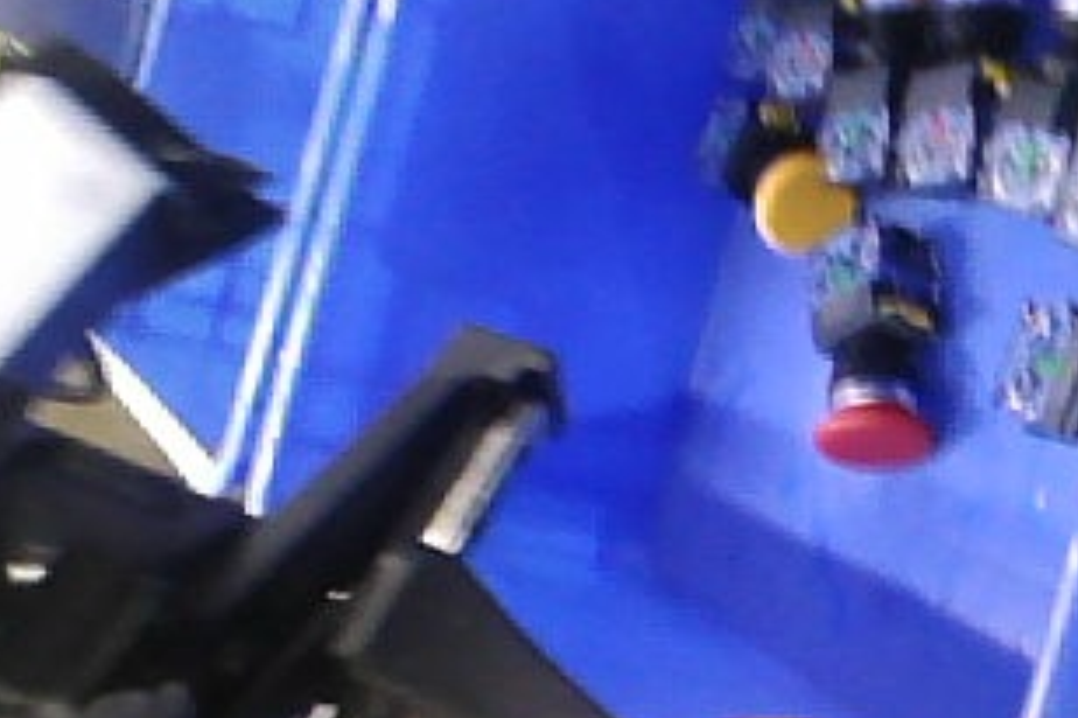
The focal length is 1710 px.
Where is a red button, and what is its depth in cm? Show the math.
Position in the image: (873, 436)
Edges: (817, 436), (936, 436)
Apparent span = 936 - 817 = 119 px
True span ≈ 3.7 cm
Distance from the camera = focal length · true span / apparent span = 1710 · 3.7 / 119 = 53.2 cm
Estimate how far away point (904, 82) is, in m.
0.557
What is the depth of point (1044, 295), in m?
0.496
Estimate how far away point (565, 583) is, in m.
0.651
